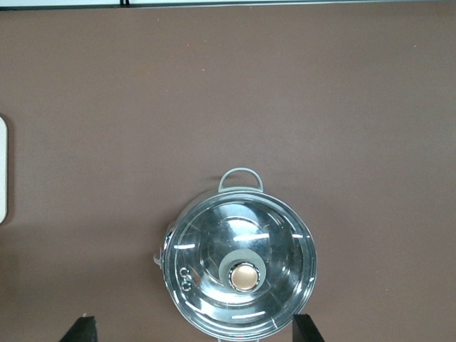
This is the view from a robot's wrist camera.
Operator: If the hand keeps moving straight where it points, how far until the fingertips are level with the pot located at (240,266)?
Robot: 12in.
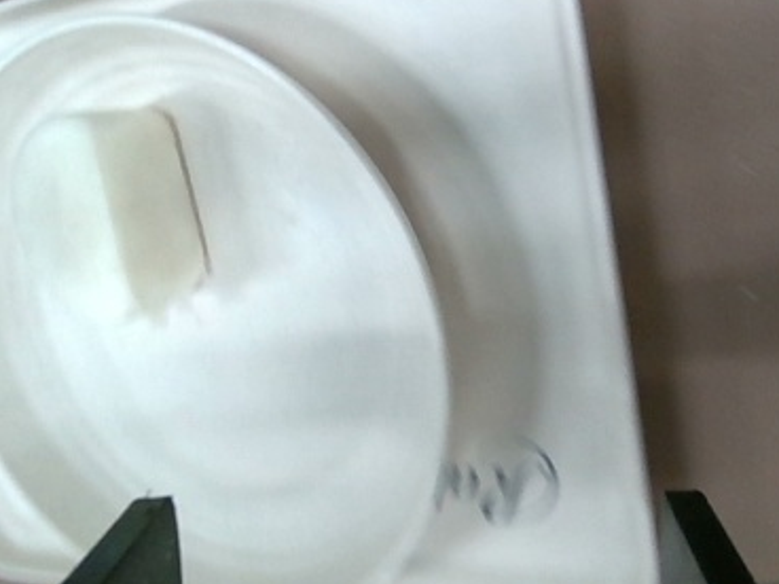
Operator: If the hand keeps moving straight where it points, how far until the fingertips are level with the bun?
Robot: 3in.
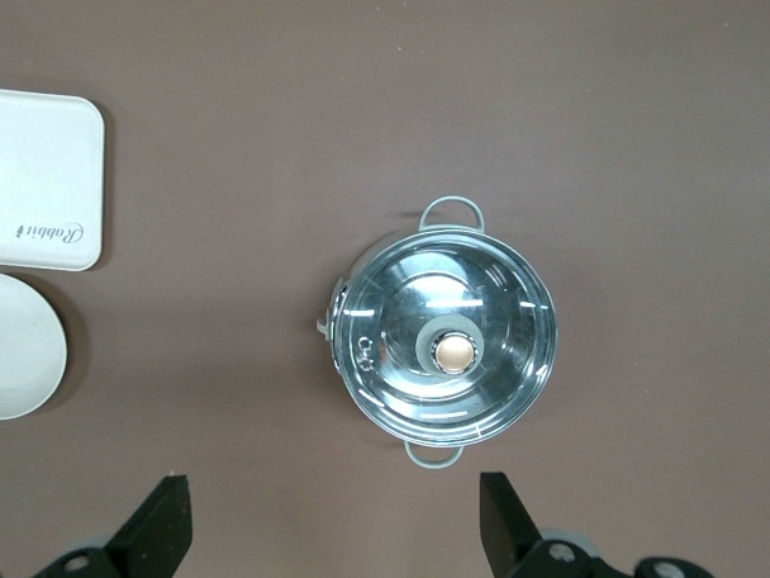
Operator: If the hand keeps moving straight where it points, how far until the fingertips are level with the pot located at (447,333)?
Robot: 13in.
